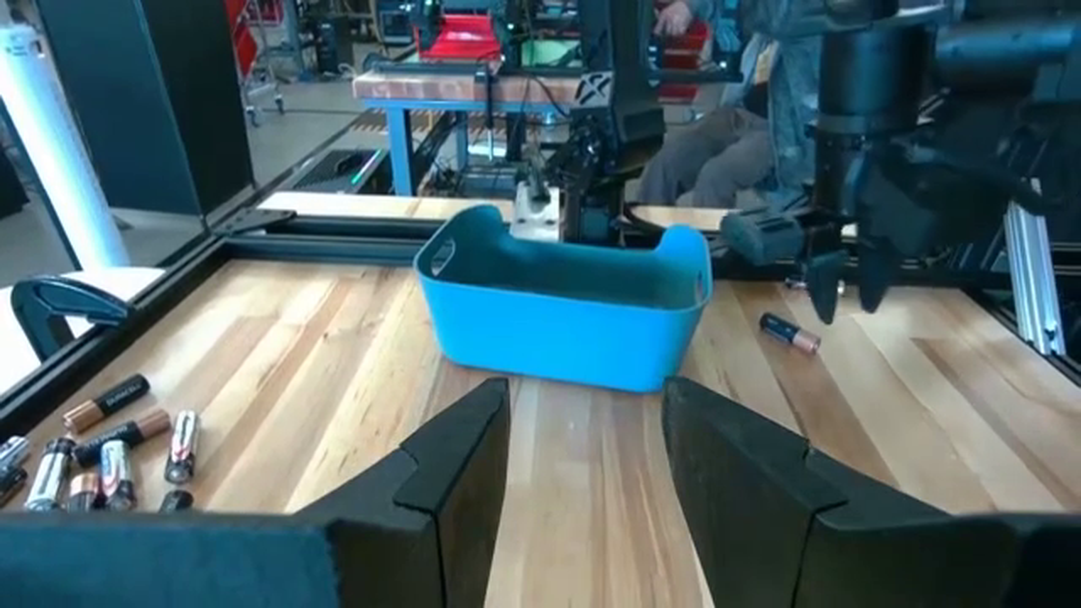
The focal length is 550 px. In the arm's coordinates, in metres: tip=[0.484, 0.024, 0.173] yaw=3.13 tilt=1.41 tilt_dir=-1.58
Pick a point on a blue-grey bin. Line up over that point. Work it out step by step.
Blue-grey bin: pixel (566, 313)
Spot straight below the gripper: below the picture
Offset right in the picture ~ 0.004 m
Offset up in the picture ~ 0.215 m
Picture right, in the arm's axes = (cos(yaw), sin(yaw)) = (cos(3.13), sin(3.13)) = (-1.000, 0.012)
Picture up, in the arm's axes = (-sin(yaw), cos(yaw)) = (-0.012, -1.000)
Move = offset right * picture right + offset up * picture up = 0.004 * (-1.000, 0.012) + 0.215 * (-0.012, -1.000) = (-0.007, -0.215) m
Target = tip + move = (0.484, 0.024) + (-0.007, -0.215) = (0.477, -0.191) m
Length of the move = sqrt((-0.007)**2 + (-0.215)**2) = 0.215 m
Lined up before moving (within 0.02 m)? 0.215 >= 0.02, so no
